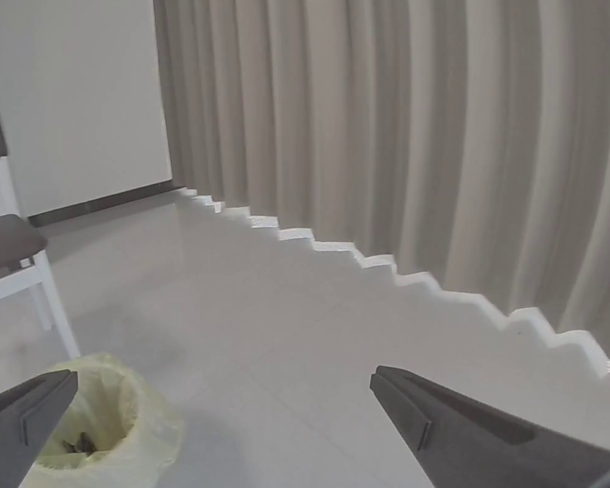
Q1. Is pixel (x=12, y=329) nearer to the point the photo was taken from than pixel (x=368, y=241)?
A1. Yes

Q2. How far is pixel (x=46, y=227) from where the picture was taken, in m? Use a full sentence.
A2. Pixel (x=46, y=227) lies at roughly 1.65 m from the camera.

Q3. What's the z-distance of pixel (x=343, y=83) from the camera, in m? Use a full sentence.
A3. The distance between the camera and pixel (x=343, y=83) comes out to 1.20 m.

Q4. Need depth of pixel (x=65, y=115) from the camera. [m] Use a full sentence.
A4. Pixel (x=65, y=115) is at a depth of 1.59 m.

